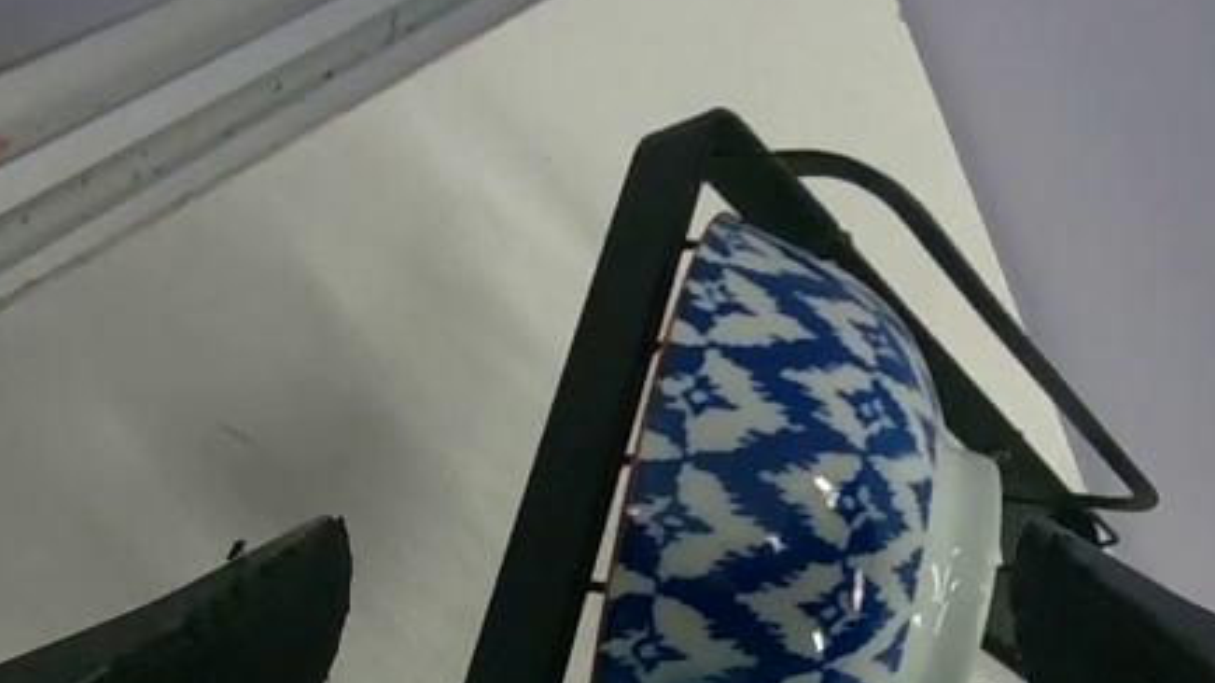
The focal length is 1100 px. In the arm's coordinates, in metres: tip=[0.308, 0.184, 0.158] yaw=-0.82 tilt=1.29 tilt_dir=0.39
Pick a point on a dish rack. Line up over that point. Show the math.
Dish rack: pixel (508, 656)
Going straight down, the gripper lands at: (666, 592)
Offset right in the picture ≈ 0.000 m
Offset up in the picture ≈ -0.008 m
Picture right, in the arm's axes = (cos(yaw), sin(yaw)) = (cos(-0.82), sin(-0.82)) = (0.682, -0.731)
Picture up, in the arm's axes = (-sin(yaw), cos(yaw)) = (0.731, 0.682)
Move = offset right × picture right + offset up × picture up = 0.000 × (0.682, -0.731) + (-0.008) × (0.731, 0.682) = (-0.006, -0.005) m
Goal = tip + move = (0.308, 0.184) + (-0.006, -0.005) = (0.302, 0.179) m
Distance to move = √((-0.006)² + (-0.005)²) = 0.008 m
Lined up to begin with (within 0.02 m)? 0.008 < 0.02, so yes
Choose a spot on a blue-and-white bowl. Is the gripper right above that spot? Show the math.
Blue-and-white bowl: pixel (765, 544)
Going straight down, the gripper lands at: (666, 592)
Offset right in the picture ≈ 0.008 m
Offset up in the picture ≈ 0.007 m
Picture right, in the arm's axes = (cos(yaw), sin(yaw)) = (cos(-0.82), sin(-0.82)) = (0.682, -0.731)
Picture up, in the arm's axes = (-sin(yaw), cos(yaw)) = (0.731, 0.682)
Move = offset right × picture right + offset up × picture up = 0.008 × (0.682, -0.731) + 0.007 × (0.731, 0.682) = (0.011, -0.001) m
Goal = tip + move = (0.308, 0.184) + (0.011, -0.001) = (0.319, 0.183) m
Distance to move = √(0.011² + (-0.001)²) = 0.011 m
Lined up (within 0.02 m)? 0.011 < 0.02, so yes
